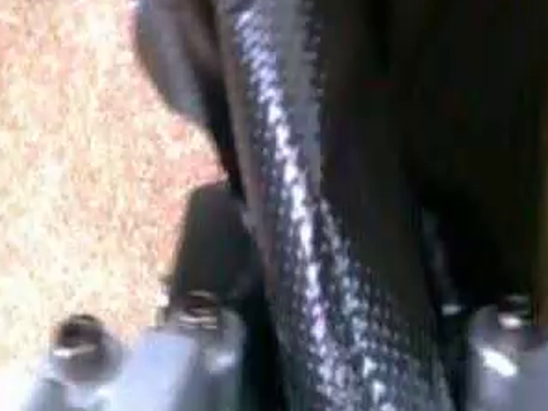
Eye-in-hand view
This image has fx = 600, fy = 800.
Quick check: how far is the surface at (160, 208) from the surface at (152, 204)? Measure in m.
0.004 m
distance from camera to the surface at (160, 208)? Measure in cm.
32.3 cm
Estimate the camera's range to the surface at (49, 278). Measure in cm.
30.7 cm
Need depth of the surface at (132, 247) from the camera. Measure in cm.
31.8 cm
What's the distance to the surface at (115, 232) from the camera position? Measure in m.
0.316 m
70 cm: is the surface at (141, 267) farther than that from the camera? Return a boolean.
false
